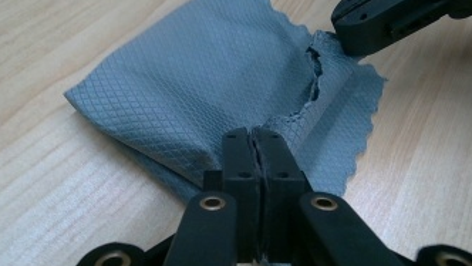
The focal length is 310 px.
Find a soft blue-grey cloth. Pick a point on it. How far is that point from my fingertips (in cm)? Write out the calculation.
Where the fingertips would meet: pixel (247, 154), depth ≈ 11.2 cm
Soft blue-grey cloth: pixel (226, 68), depth ≈ 14.7 cm
Ahead = object depth − fingertip depth = 14.7 − 11.2 = 3.5 cm
Right of the fingertips ≈ -0.6 cm
Down from the fingertips ≈ -3.9 cm
Distance = √(ahead² + right² + down²) = √(3.5² + (-0.6)² + (-3.9)²) = 5.3 cm
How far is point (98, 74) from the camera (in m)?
0.111
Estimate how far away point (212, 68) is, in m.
0.144
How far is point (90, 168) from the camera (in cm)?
12.7
